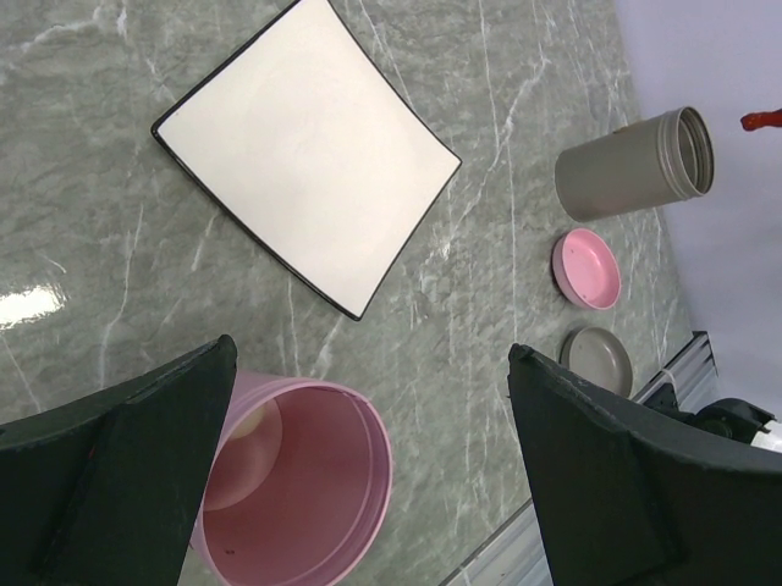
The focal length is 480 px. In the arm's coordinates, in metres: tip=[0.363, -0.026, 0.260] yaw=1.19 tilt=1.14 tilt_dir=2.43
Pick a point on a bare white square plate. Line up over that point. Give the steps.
Bare white square plate: at (295, 134)
Where the gripper would land: (186, 360)
Error right in the image ≈ 0.070 m
Error up in the image ≈ 0.191 m
Image right, in the arm's axes = (cos(yaw), sin(yaw)) = (cos(1.19), sin(1.19)) = (0.372, 0.928)
Image up, in the arm's axes = (-sin(yaw), cos(yaw)) = (-0.928, 0.372)
Move = error right × image right + error up × image up = 0.070 × (0.372, 0.928) + 0.191 × (-0.928, 0.372) = (-0.151, 0.136) m
New position = tip + move = (0.363, -0.026) + (-0.151, 0.136) = (0.212, 0.110) m
Distance to move = √((-0.151)² + 0.136²) = 0.203 m
Lined up before moving (within 0.02 m)? 0.203 ≥ 0.02, so no
